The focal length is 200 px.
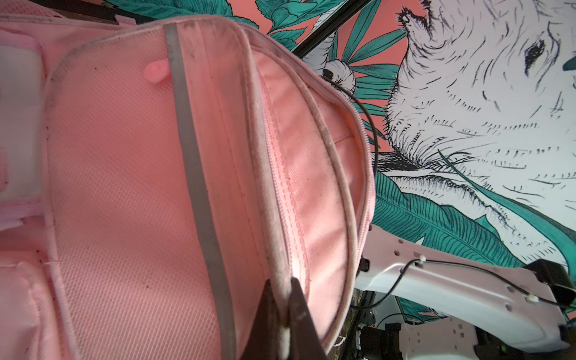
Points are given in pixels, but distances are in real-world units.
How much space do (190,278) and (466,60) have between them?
0.69m

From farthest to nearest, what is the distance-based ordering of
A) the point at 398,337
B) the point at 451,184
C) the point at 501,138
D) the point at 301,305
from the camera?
the point at 451,184 → the point at 501,138 → the point at 398,337 → the point at 301,305

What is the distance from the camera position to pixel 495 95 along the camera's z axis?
47.3 centimetres

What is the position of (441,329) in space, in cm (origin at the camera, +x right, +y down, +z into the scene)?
(26.2, 24.1, 33.3)

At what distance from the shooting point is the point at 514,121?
0.47 metres

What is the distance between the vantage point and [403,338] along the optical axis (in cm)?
41.4

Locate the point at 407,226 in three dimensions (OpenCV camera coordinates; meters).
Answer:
(0.417, 0.163, 0.670)

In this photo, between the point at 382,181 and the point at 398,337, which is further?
the point at 382,181

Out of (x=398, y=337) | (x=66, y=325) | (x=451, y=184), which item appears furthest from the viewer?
(x=451, y=184)

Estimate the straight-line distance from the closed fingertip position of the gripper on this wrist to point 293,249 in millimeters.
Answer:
18

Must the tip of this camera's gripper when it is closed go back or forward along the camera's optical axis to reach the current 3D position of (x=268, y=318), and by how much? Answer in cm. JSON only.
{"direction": "back", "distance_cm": 2.5}

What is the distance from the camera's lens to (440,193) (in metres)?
0.59

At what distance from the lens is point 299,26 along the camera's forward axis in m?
0.59

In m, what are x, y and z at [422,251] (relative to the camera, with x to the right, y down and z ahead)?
(0.157, 0.081, 0.226)

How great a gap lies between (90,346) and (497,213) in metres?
0.79

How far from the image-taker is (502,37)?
1.456 ft

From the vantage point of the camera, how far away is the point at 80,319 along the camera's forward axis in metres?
0.10

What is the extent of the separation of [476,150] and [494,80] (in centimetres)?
15.5

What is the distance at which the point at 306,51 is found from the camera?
0.69 meters

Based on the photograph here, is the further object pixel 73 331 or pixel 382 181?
pixel 382 181

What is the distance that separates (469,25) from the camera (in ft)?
1.53

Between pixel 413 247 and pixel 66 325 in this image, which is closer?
pixel 66 325

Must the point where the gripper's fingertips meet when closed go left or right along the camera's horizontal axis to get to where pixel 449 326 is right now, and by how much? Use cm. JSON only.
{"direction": "right", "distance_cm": 26.5}

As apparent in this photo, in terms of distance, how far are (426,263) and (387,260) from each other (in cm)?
4.0

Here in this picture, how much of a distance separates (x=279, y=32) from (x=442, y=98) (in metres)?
0.47

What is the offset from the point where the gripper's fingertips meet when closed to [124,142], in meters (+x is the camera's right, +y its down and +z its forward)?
(-0.094, -0.068, 0.027)

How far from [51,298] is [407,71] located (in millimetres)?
725
